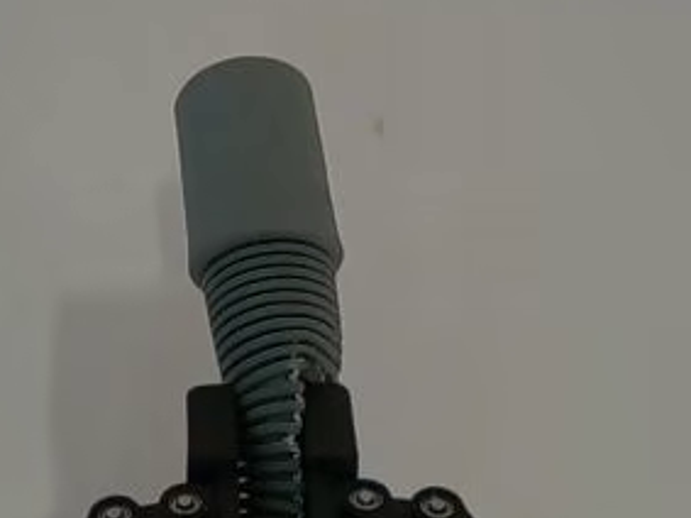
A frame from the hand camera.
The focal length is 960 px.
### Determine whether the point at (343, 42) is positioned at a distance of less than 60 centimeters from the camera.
Yes

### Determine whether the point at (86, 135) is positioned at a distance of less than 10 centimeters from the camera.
No

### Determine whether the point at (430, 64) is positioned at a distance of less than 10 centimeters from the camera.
No

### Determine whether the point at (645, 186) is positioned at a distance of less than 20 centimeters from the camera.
No

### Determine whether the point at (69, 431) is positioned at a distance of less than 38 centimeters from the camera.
Yes

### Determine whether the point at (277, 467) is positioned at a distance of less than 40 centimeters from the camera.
Yes

